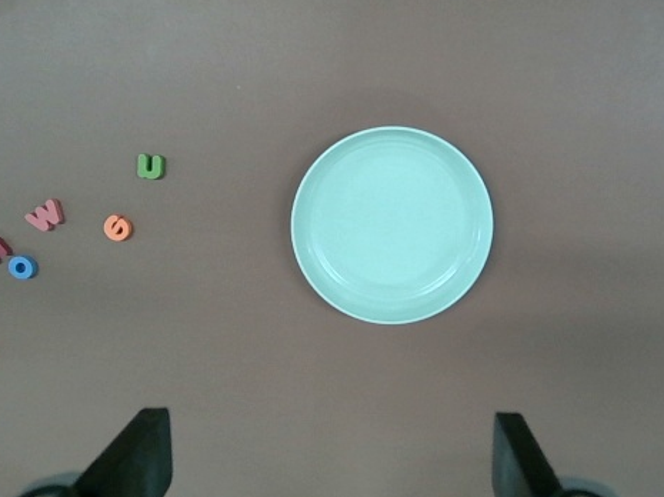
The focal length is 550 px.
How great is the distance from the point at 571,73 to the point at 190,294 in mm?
449

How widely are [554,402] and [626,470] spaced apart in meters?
0.122

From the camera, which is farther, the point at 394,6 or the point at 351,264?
the point at 351,264

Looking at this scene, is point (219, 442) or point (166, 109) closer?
point (166, 109)

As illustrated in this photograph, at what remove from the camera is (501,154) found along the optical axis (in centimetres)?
53.7

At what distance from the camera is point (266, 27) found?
0.527 meters

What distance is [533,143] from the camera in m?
0.532

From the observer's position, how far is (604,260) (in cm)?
55.5

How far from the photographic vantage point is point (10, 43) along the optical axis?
21.68 inches

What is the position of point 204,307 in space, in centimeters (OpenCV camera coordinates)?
(-13.4, 6.3, 60.4)

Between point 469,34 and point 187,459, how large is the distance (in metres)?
0.551

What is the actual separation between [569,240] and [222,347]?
0.385 metres

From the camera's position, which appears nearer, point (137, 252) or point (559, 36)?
point (559, 36)

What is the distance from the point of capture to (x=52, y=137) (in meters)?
0.571

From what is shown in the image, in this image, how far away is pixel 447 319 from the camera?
1.917 ft

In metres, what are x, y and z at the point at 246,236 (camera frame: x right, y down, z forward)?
(-0.088, -0.013, 0.580)

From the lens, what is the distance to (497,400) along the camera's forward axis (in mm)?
603

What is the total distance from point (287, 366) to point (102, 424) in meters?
0.225

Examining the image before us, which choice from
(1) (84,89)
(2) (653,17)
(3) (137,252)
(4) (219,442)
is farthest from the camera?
(4) (219,442)

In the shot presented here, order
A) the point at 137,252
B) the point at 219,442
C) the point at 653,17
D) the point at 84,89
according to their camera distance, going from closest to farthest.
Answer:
the point at 653,17 < the point at 84,89 < the point at 137,252 < the point at 219,442

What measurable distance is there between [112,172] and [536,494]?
54.8 cm

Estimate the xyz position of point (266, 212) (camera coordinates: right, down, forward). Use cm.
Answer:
(-6.6, -3.8, 57.3)

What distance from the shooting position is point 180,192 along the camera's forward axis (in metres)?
0.574
